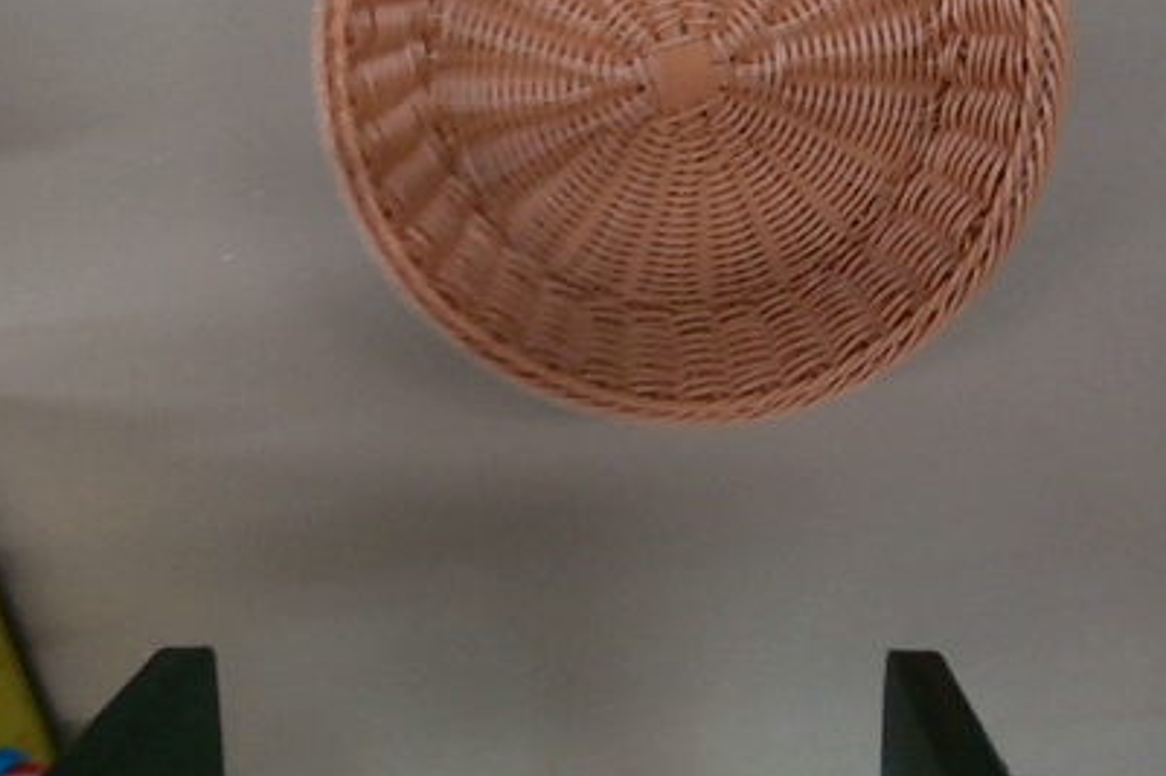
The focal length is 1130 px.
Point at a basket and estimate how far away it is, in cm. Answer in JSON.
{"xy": [690, 30], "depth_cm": 47.3}
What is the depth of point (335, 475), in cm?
56.9
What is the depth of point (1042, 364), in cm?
53.8
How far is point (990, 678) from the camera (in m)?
0.604
